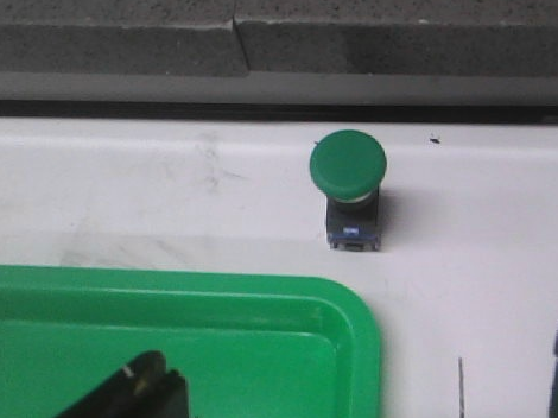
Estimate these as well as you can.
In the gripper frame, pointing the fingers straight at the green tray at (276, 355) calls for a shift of 5 cm to the left and 11 cm down.
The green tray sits 32 cm from the camera.
